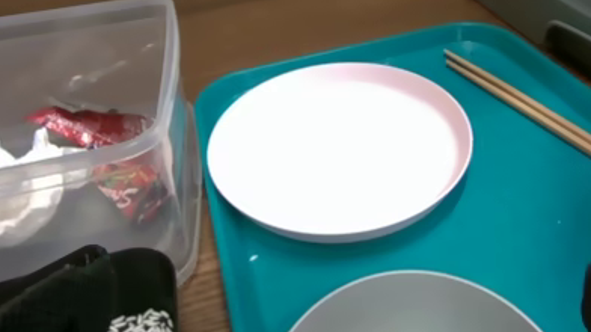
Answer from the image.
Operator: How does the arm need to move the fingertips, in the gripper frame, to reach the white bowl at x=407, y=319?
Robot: 27 mm to the right, 121 mm down and 90 mm forward
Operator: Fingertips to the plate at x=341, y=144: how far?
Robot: Around 272 mm
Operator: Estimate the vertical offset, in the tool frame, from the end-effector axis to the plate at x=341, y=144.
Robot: 119 mm down
